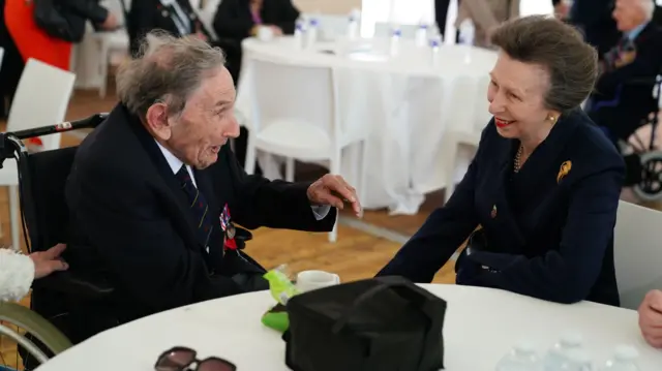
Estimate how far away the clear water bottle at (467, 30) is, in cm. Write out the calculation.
Opposite edges: (467, 18), (466, 45)
True size ≈ 15.3 cm
Size in the image = √((467 - 466)² + (45 - 18)²) = 27 px
Focal length ≈ 880 px
Distance = focal length · true size / size in the image = 880 · 15.3 / 27 = 498.7 cm
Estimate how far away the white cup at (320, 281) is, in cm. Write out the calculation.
Opposite edges: (295, 286), (338, 275)
True size ≈ 7.8 cm
Size in the image = √((338 - 295)² + (286 - 275)²) = 44 px
Distance = focal length · true size / size in the image = 880 · 7.8 / 44 = 156.0 cm
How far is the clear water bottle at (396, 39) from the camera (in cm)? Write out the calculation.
Opposite edges: (397, 26), (393, 56)
True size ≈ 16.0 cm
Size in the image = √((397 - 393)² + (56 - 26)²) = 30 px
Distance = focal length · true size / size in the image = 880 · 16.0 / 30 = 469.3 cm
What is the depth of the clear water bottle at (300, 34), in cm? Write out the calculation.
Opposite edges: (301, 17), (300, 47)
True size ≈ 16.9 cm
Size in the image = √((301 - 300)² + (47 - 17)²) = 30 px
Distance = focal length · true size / size in the image = 880 · 16.9 / 30 = 495.7 cm
